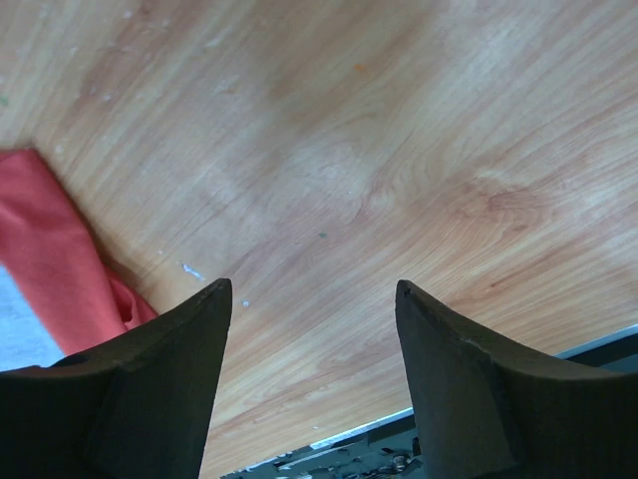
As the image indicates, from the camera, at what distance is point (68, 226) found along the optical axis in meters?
0.169

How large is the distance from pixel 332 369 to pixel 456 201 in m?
0.139

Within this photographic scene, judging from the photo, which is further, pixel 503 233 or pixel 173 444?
pixel 503 233

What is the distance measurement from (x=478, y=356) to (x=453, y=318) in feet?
0.086

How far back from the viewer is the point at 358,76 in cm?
13.1

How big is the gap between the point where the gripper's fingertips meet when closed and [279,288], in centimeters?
5.4

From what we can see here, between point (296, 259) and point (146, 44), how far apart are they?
107 mm

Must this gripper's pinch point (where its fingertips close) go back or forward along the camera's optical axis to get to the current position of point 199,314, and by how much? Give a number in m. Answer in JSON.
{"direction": "back", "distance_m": 0.040}

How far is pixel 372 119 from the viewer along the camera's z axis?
141mm

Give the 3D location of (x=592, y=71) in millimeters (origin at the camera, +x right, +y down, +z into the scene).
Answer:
(90, -54, 125)

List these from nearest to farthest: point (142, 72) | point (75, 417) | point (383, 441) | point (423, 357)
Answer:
point (75, 417)
point (423, 357)
point (142, 72)
point (383, 441)

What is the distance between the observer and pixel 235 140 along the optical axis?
15.0cm

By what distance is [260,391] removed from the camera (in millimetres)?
270

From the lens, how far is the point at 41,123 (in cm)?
15.1

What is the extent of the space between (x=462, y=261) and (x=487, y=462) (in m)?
0.118

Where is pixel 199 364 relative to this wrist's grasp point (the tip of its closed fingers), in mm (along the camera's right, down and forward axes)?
(-26, 16, -40)

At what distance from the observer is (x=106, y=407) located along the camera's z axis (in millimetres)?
61

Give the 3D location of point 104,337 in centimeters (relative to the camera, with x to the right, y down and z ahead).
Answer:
(-10.4, 5.0, 19.0)

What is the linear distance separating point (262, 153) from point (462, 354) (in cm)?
10.5

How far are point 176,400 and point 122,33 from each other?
11.7 centimetres

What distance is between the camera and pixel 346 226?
17.2cm

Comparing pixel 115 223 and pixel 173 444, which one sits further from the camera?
pixel 115 223

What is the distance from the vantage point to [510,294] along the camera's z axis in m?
0.192

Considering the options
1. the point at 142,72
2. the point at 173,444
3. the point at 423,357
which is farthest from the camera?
the point at 142,72

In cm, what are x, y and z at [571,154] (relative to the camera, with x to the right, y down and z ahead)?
(9.5, -3.1, 14.3)

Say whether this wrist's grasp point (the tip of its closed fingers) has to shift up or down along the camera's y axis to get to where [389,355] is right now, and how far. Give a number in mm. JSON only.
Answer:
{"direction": "down", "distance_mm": 51}
